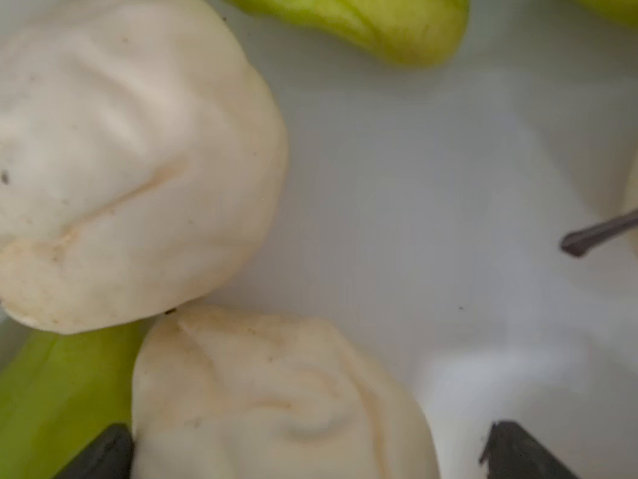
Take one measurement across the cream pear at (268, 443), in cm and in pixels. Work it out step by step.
Physical size: about 6.5 cm
Opposite edges: (135, 443), (433, 443)
Size in pixels = 433 - 135 = 298 px
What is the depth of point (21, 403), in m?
0.110
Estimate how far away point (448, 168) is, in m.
0.131
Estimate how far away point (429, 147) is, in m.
0.132
